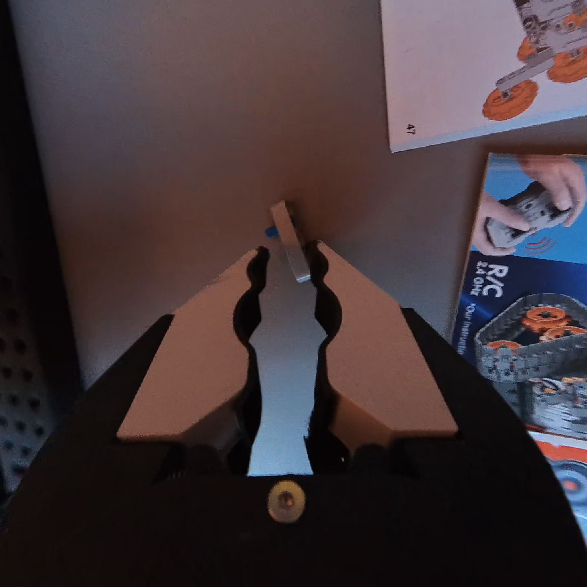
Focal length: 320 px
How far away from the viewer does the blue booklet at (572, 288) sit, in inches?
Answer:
Roughly 4.6 in
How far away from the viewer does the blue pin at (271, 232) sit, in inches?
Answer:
Roughly 6.0 in
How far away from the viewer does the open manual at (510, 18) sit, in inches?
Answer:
Roughly 4.2 in
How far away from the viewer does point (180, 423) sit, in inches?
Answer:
Roughly 2.6 in
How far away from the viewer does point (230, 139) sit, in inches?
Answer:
Roughly 6.1 in
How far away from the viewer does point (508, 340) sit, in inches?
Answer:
Roughly 5.1 in
